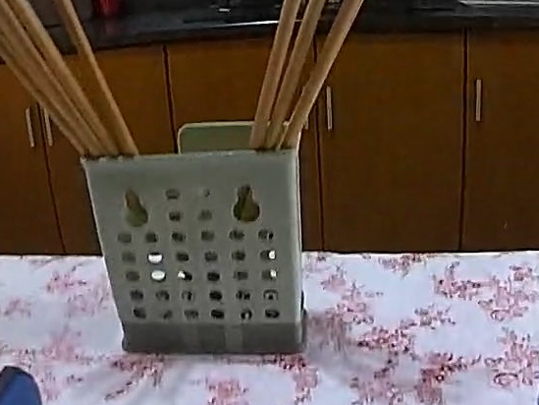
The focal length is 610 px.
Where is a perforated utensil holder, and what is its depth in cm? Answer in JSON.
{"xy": [198, 232], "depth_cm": 36.7}
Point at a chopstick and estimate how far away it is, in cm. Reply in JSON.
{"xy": [281, 54], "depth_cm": 29.6}
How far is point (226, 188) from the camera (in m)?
0.353
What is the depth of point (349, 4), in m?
0.284
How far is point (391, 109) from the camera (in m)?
1.496
